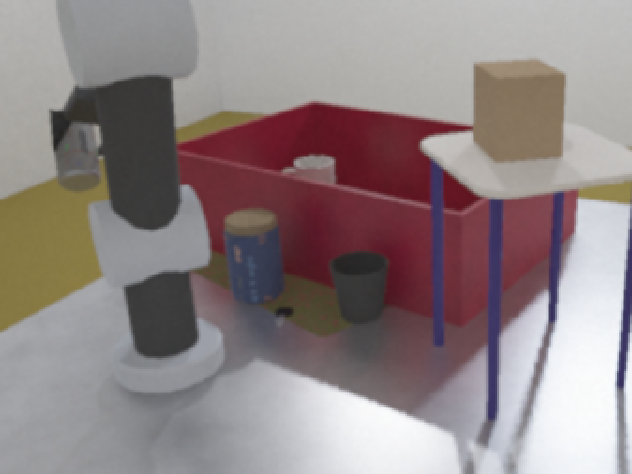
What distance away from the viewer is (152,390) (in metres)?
0.993

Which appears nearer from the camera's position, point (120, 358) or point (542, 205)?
point (120, 358)

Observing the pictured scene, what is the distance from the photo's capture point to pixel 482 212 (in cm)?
105.7

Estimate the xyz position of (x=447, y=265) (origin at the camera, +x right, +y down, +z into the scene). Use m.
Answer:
(0.180, 0.039, 1.059)

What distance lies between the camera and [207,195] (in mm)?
1347

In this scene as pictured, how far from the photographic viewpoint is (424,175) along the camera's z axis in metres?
1.524

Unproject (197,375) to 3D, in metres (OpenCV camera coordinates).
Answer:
(-0.144, 0.172, 1.002)

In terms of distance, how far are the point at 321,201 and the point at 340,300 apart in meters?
0.159

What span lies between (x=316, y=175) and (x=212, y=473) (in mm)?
747

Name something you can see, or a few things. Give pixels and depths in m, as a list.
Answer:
- can [77, 160]: 1.339 m
- cup [361, 291]: 1.082 m
- box [518, 109]: 0.821 m
- jar [254, 255]: 1.158 m

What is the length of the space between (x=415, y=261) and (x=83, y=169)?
1.911 ft

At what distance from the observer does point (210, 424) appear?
3.050 ft

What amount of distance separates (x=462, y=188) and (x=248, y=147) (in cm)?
41.8

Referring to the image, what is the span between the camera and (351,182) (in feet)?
5.442

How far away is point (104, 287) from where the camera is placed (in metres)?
1.290

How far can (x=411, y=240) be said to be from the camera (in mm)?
1086

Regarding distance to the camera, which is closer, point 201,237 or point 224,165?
point 201,237

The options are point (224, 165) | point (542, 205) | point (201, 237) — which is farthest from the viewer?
point (224, 165)
